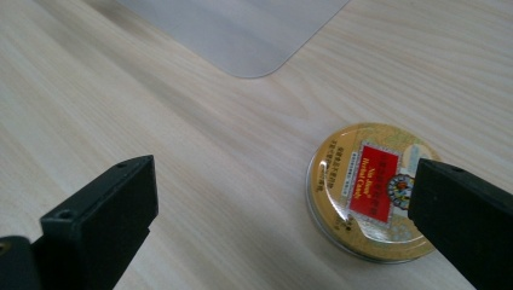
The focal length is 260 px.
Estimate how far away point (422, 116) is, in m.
0.172
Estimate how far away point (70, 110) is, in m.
0.180
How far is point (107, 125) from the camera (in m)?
0.174
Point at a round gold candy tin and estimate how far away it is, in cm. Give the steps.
Position in the image: (362, 169)
Opposite edges: (368, 259), (375, 124)
Size in pixels = √((375 − 368)² + (259 − 124)²) = 135 px
True size ≈ 6.8 cm
Depth = focal length × true size ÷ size in pixels = 260 × 6.8 ÷ 135 = 13.1 cm
